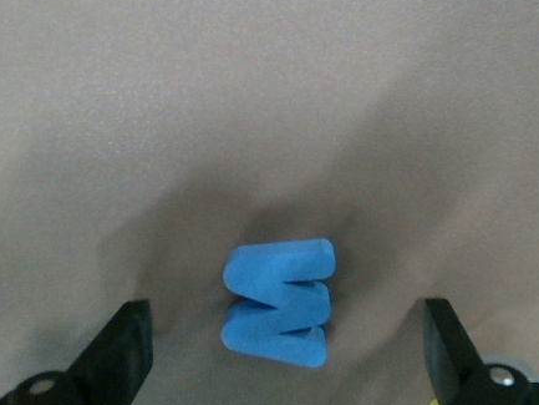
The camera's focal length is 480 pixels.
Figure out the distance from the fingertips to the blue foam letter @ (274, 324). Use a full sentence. The blue foam letter @ (274, 324) sits 2.6 cm from the gripper's fingertips.
